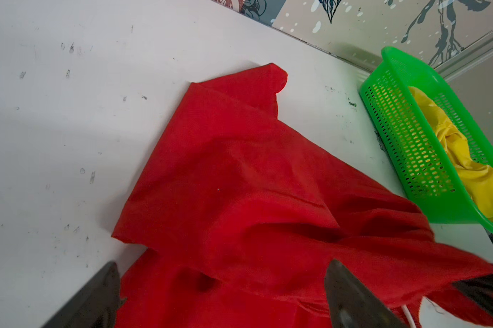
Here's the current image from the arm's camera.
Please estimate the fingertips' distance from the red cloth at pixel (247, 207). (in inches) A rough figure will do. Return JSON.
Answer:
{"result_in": 5}
